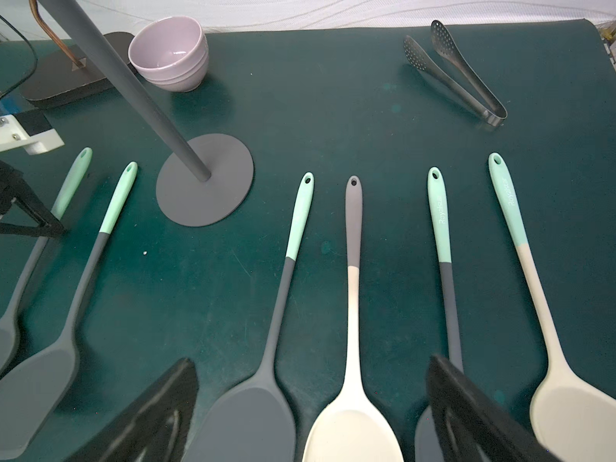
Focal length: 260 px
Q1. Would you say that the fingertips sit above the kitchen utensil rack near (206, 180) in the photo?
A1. no

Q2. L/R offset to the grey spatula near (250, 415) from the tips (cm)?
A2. left 5.3

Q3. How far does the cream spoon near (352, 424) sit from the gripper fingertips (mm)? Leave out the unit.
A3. 178

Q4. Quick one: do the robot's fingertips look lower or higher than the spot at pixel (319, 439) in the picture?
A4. higher

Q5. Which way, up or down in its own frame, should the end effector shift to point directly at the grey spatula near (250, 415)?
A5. down

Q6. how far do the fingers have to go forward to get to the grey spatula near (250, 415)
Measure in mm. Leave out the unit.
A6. 75

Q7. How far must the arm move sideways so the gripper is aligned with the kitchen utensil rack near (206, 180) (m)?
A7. left 0.141

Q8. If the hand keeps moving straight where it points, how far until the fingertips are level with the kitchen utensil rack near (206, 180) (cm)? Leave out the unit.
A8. 28.1

